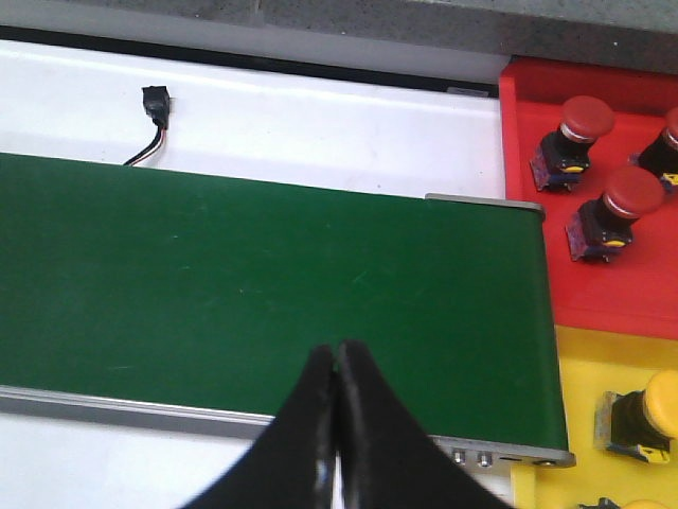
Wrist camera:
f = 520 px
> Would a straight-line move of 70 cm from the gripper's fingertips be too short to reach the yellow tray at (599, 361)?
No.
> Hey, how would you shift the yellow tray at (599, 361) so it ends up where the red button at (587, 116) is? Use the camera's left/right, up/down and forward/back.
Left by 0.1 cm, up by 17.0 cm and forward by 1.3 cm.
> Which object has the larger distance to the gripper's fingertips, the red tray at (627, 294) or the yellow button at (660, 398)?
The red tray.
